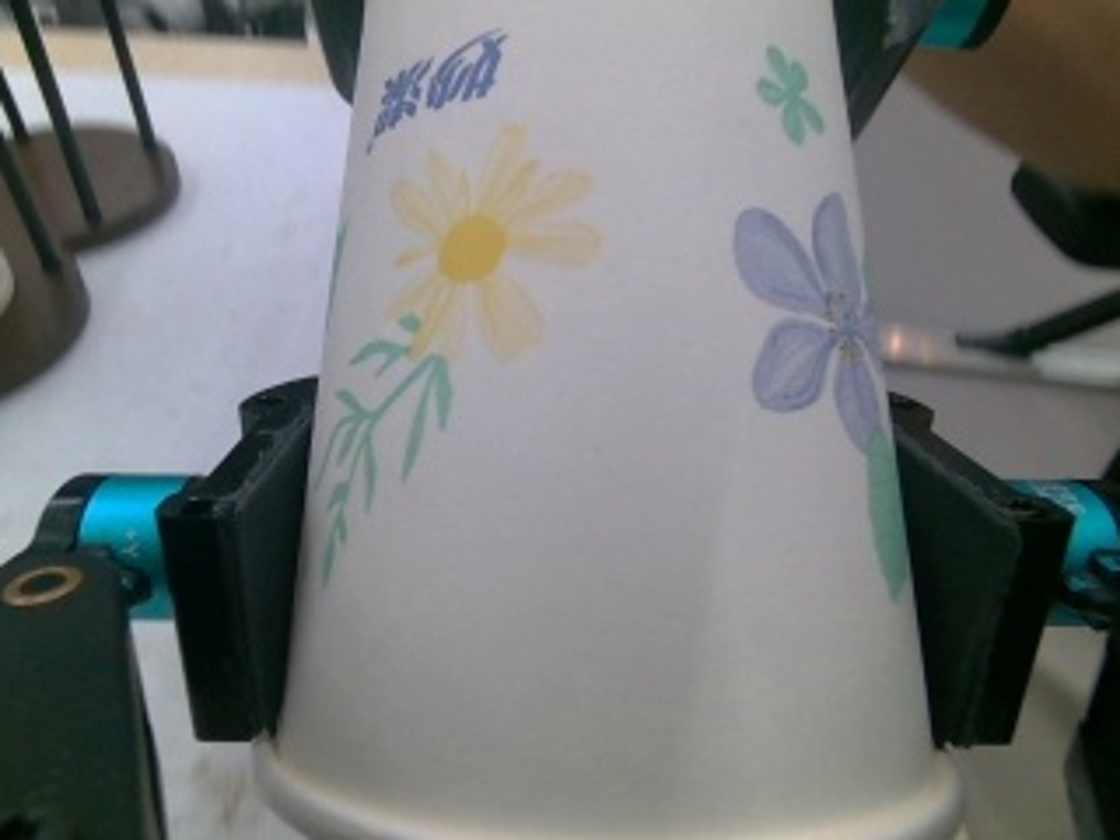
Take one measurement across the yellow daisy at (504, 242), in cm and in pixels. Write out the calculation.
Actual span ≈ 1.6 cm
Opposite edges: (420, 240), (598, 245)
Span in pixels = √((598 - 420)² + (245 - 240)²) = 178 px
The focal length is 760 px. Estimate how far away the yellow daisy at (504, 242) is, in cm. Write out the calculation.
Distance = focal length · actual span / span in pixels = 760 · 1.6 / 178 = 6.8 cm
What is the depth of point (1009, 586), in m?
0.066
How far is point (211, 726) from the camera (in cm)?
7.4
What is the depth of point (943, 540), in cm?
7.4
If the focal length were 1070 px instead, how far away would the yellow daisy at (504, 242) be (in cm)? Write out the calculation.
Distance = focal length · actual span / span in pixels = 1070 · 1.6 / 178 = 9.6 cm
